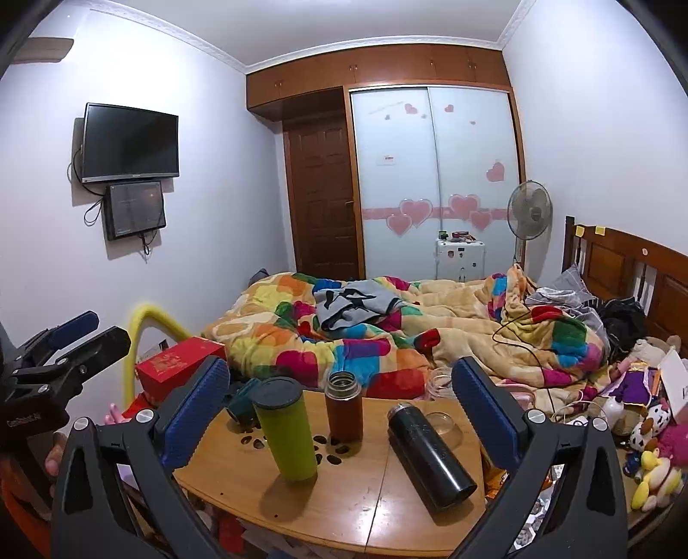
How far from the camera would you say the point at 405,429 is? 14.4 inches
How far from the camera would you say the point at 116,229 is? 38.3 inches
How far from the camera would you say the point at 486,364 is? 26.6 inches
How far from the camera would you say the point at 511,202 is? 57.0 inches
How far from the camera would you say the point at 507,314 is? 33.1 inches
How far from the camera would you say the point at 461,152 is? 74.6 inches
